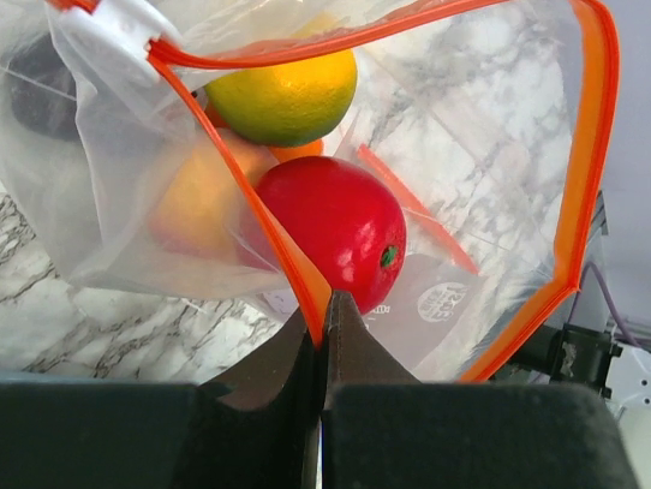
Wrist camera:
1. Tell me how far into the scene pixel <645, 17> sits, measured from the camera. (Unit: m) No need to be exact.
Roughly 0.55m.
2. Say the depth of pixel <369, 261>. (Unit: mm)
Somewhere near 202mm.
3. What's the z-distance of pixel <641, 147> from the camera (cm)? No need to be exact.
Depth: 65cm.
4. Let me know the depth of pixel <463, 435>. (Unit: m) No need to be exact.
About 0.03m from the camera.
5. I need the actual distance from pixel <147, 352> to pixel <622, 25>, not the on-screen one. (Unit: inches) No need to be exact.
Roughly 26in.
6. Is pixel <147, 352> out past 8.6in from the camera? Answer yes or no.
yes
